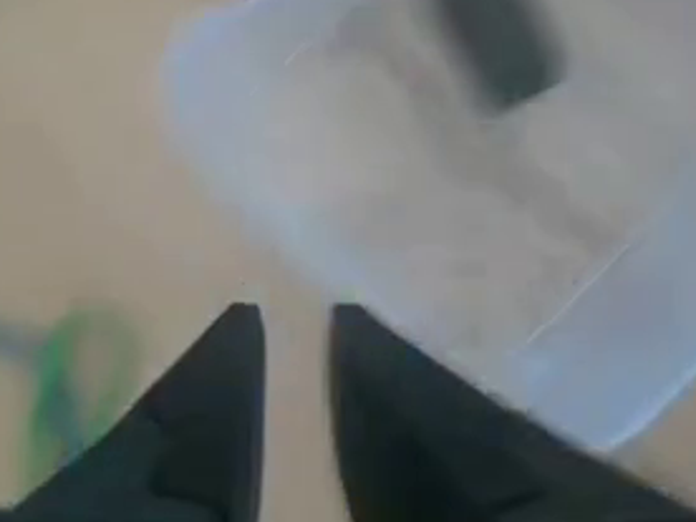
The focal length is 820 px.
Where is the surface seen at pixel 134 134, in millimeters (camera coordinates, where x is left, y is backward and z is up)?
(73, -272, 43)

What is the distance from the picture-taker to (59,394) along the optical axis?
0.270 metres

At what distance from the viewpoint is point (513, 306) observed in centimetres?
27.6

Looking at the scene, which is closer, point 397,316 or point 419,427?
point 419,427

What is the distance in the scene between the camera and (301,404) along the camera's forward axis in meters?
0.274

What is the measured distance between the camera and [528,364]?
0.277 m

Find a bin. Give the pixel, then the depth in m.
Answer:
(609,89), 0.278 m

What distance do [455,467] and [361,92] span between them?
21.9 centimetres

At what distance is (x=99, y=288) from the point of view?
0.888ft

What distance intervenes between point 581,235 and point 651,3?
0.078 m

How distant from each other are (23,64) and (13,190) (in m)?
0.045

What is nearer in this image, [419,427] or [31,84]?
[419,427]

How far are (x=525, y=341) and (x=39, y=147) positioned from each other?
6.85 inches

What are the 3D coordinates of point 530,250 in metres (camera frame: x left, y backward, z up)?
(-0.057, -0.276, 0.004)

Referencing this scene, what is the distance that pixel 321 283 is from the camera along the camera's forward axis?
274mm

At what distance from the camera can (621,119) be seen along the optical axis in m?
0.278

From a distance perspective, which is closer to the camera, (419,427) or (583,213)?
(419,427)

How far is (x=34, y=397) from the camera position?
26.9 cm
